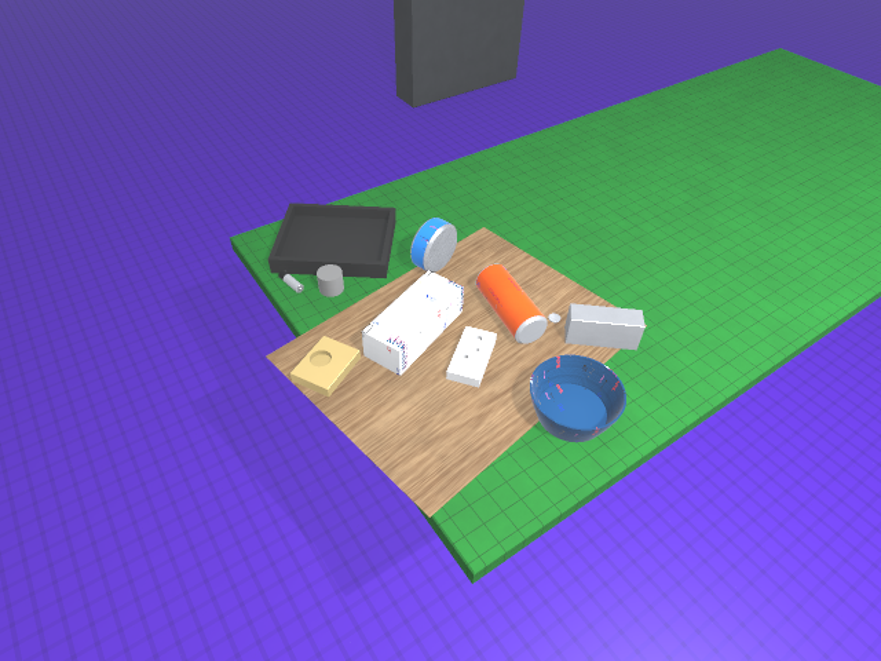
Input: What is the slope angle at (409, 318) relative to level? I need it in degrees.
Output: 0 degrees
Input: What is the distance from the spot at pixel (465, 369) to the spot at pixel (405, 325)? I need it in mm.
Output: 104 mm
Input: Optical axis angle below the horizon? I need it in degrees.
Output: 46 degrees
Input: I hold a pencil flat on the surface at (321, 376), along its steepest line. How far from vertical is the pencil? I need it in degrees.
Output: 89 degrees
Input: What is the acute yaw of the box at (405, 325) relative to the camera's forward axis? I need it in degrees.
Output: 33 degrees
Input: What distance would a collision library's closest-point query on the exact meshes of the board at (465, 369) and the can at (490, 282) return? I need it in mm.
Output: 19 mm
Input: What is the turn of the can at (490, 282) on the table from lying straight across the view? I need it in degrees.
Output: 66 degrees
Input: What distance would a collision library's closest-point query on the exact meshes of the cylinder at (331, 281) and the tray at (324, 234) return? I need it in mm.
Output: 11 mm
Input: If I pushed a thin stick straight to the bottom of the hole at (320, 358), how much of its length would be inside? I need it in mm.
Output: 8 mm
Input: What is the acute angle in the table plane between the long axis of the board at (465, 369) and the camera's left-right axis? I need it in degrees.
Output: 72 degrees
